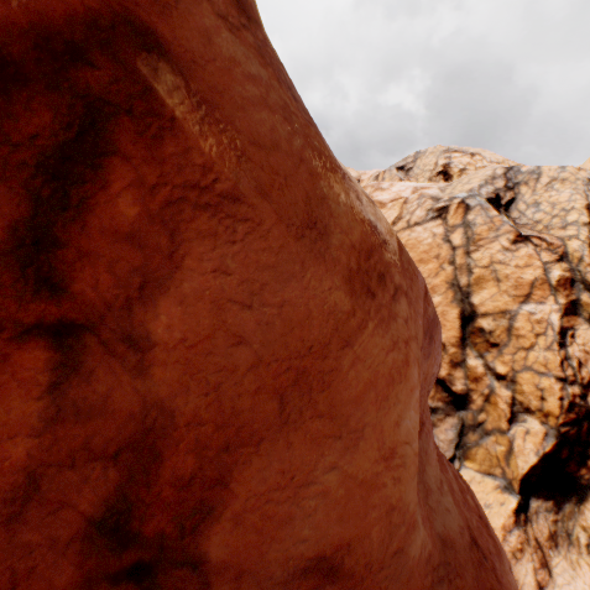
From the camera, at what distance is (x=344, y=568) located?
10.5 feet

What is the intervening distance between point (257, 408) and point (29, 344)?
4.40 feet

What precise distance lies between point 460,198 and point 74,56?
24050 millimetres

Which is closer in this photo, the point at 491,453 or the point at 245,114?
the point at 245,114

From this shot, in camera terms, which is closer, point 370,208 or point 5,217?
point 5,217

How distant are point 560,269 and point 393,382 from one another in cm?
2080

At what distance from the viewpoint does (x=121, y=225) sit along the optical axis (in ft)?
6.61

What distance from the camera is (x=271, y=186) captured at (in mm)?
2492

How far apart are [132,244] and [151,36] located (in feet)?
3.67

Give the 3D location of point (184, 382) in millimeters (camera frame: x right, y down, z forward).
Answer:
(-639, 502, 2351)

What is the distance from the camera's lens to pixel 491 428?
65.1 ft

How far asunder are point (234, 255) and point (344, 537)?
2.36m

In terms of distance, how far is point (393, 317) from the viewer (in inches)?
135

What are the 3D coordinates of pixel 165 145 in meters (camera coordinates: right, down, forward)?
(-0.68, -0.79, 2.04)

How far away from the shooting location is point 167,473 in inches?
96.0

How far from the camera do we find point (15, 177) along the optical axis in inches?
70.2

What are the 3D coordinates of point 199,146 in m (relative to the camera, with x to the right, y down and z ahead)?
(-0.52, -0.82, 2.12)

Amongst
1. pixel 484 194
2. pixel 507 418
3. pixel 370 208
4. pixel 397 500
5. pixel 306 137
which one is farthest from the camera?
pixel 484 194

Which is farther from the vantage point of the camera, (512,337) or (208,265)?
(512,337)

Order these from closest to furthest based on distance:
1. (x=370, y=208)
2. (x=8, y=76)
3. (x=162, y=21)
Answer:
(x=8, y=76), (x=162, y=21), (x=370, y=208)

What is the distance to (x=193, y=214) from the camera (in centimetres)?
217

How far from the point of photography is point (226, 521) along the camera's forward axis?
2695mm

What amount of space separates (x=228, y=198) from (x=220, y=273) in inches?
17.3
